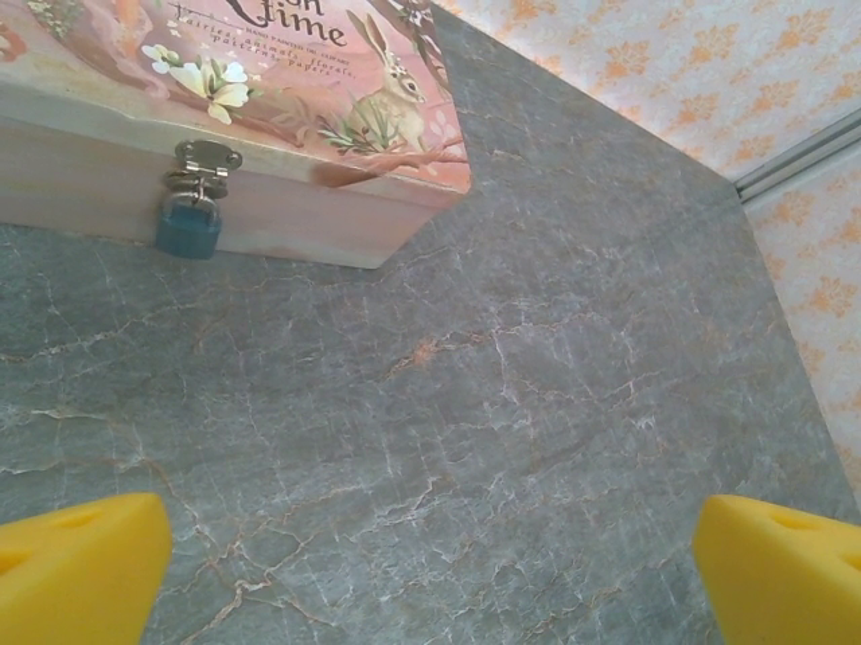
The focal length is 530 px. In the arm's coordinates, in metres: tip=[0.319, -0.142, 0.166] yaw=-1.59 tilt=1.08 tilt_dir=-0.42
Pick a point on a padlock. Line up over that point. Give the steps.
Padlock: at (190, 225)
Spot straight below the gripper: (201, 566)
Gap right in the picture ≈ -0.038 m
Gap up in the picture ≈ 0.124 m
Picture right, in the arm's axes = (cos(yaw), sin(yaw)) = (cos(-1.59), sin(-1.59)) = (-0.019, -1.000)
Picture up, in the arm's axes = (-sin(yaw), cos(yaw)) = (1.000, -0.019)
Move = gap right × picture right + gap up × picture up = -0.038 × (-0.019, -1.000) + 0.124 × (1.000, -0.019) = (0.125, 0.036) m
New position = tip + move = (0.319, -0.142) + (0.125, 0.036) = (0.444, -0.106) m
Distance to move = √(0.125² + 0.036²) = 0.130 m
Lined up before moving (within 0.02 m)? 0.130 ≥ 0.02, so no
